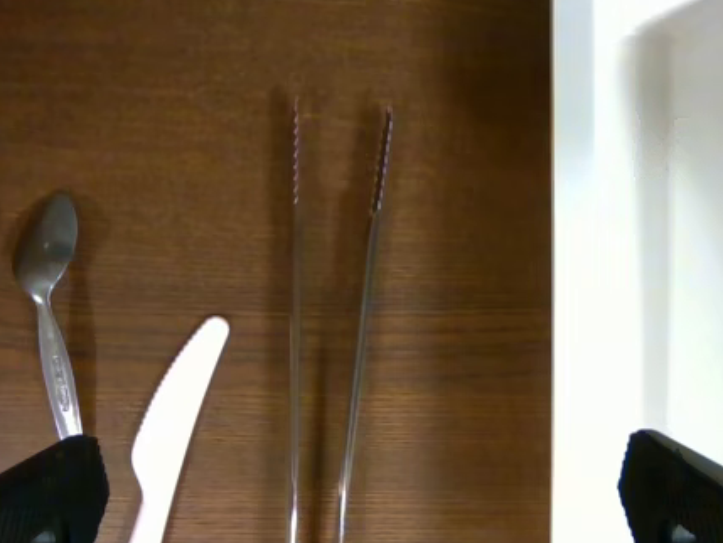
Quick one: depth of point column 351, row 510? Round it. 25cm
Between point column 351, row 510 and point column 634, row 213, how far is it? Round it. 19cm
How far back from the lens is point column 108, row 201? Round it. 24cm
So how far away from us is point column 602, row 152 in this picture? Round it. 25cm
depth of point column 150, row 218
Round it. 24cm
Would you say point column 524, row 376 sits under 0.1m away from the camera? No
